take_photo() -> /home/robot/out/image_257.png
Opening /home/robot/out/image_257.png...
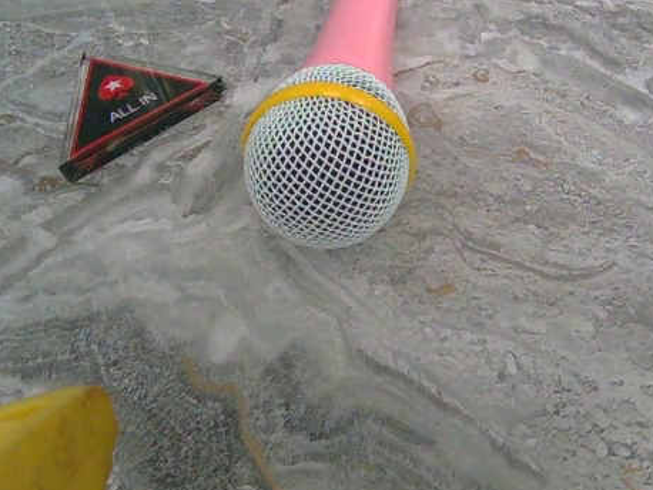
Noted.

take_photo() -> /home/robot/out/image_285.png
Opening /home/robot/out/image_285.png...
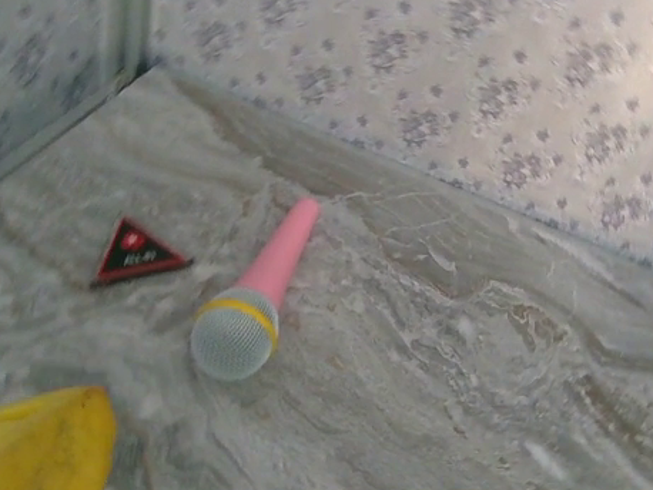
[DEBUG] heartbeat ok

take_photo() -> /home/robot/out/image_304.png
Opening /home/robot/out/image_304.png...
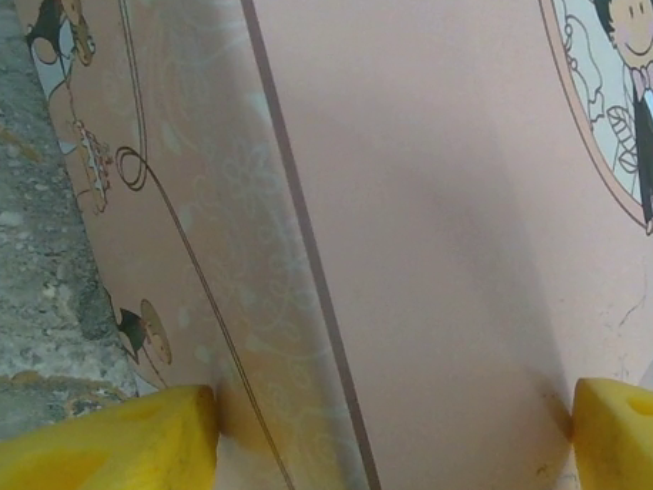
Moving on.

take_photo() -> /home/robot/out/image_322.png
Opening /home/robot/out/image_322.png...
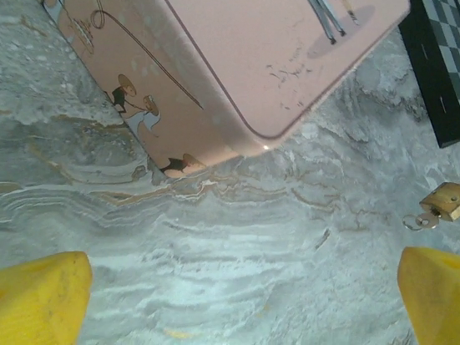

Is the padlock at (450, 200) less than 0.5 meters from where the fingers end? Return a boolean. True
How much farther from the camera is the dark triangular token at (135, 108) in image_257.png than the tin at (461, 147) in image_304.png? 0.141 meters.
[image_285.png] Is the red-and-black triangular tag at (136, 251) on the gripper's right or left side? Left.
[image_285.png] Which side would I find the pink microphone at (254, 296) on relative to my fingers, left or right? Left.
